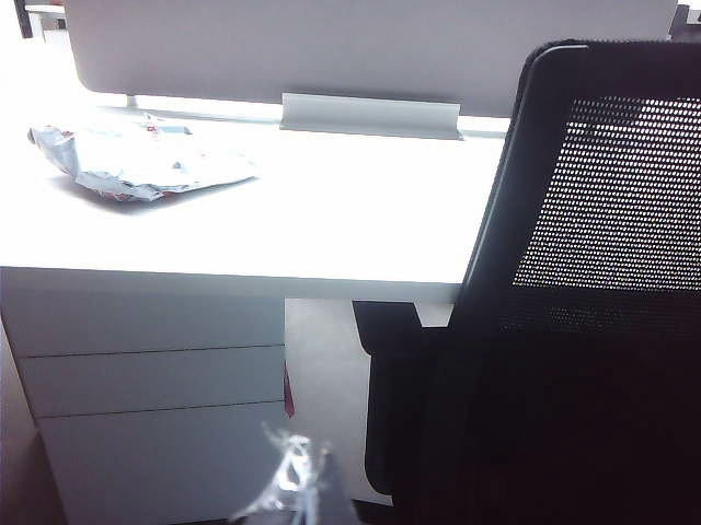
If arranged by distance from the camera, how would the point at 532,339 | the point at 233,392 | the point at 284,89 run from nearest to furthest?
1. the point at 532,339
2. the point at 233,392
3. the point at 284,89

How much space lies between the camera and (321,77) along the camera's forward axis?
41.97 inches

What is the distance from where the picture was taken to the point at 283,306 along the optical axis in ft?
2.677

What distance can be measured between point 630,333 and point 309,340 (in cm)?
120.6

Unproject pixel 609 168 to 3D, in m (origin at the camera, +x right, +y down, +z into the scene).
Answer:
(0.186, -0.071, 0.373)

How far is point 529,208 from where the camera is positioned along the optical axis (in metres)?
0.389

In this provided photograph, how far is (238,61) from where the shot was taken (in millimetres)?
1047

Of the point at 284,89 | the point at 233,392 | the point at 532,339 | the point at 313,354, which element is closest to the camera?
the point at 532,339

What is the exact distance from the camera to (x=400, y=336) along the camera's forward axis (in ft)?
1.918

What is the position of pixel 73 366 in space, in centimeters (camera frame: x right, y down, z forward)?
(-46.9, 17.0, 82.1)

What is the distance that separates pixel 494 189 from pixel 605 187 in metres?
0.082

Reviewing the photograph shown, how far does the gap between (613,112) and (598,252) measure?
0.412ft

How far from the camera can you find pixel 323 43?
1.029 meters

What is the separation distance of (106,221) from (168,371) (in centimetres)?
36.4

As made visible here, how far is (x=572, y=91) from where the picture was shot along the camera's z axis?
13.13 inches

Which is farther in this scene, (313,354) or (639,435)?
(313,354)

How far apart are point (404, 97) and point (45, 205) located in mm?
751

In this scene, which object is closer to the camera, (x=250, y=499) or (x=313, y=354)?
(x=250, y=499)

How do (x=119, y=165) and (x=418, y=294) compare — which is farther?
(x=119, y=165)

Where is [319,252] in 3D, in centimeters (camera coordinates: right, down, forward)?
(-4.4, -1.3, 53.6)

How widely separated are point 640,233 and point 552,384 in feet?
0.628

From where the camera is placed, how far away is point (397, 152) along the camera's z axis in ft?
3.037

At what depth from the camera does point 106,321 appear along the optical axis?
2.577 feet
